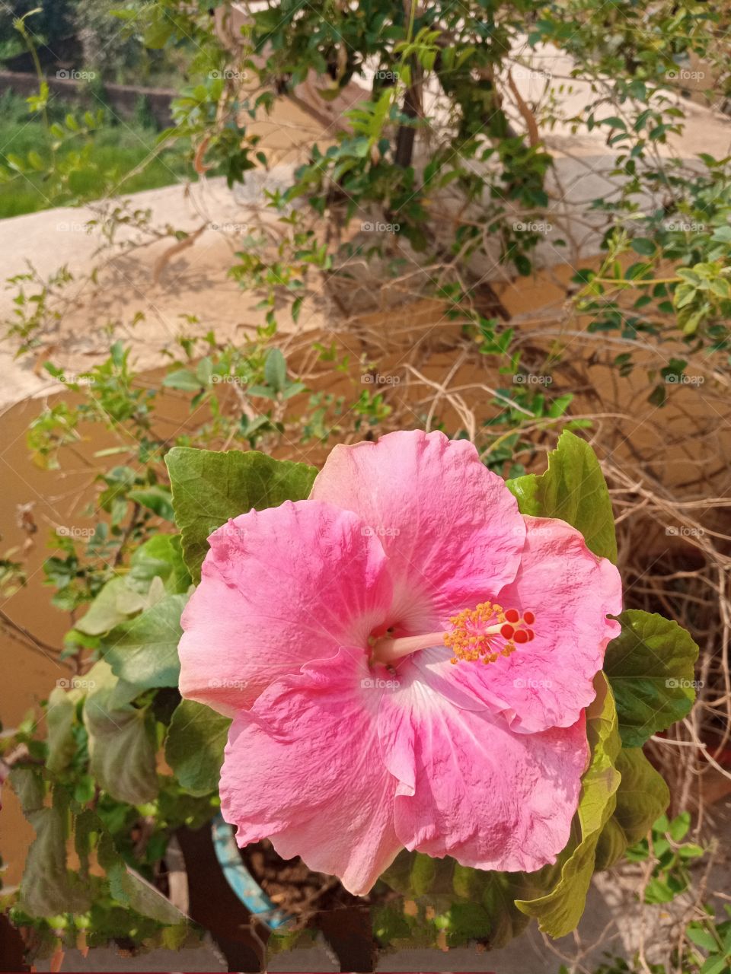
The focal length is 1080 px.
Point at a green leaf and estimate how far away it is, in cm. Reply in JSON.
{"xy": [590, 823], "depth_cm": 35.9}
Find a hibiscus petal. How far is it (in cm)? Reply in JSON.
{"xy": [316, 773], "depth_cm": 36.1}
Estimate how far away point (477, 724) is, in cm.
38.0
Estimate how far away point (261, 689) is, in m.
0.368
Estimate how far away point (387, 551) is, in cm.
38.7
